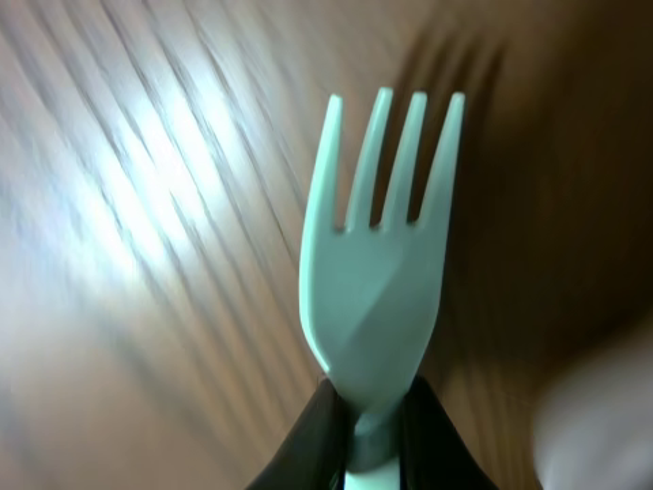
> What distance separates the point at 476,373 from the camera? Measure in m. Return JSON.
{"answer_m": 0.101}
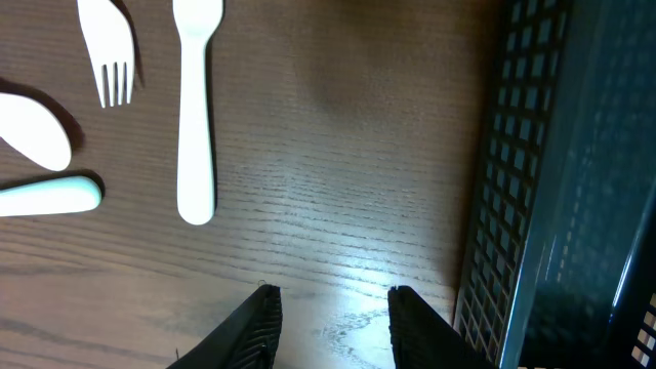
> What distance separates the point at 216,88 from the camera? Measure in m. Return JSON.
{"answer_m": 0.185}
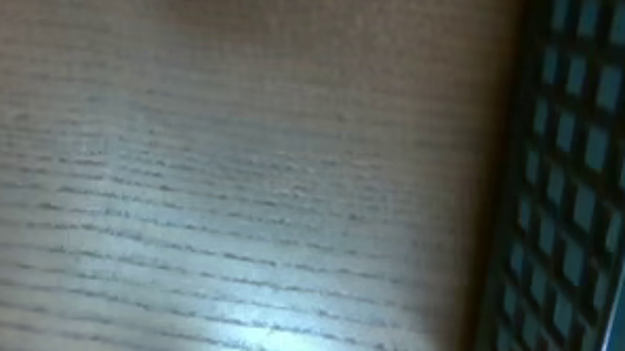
> What distance separates the point at 255,64 from the camera? Measure in m. Return JSON.
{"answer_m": 0.186}
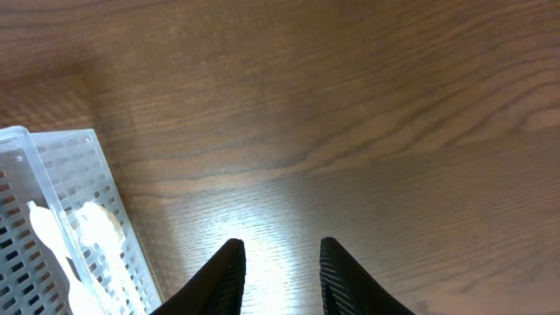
> What distance separates the point at 200,158 from the camera? Measure in m. Return JSON.
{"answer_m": 0.302}
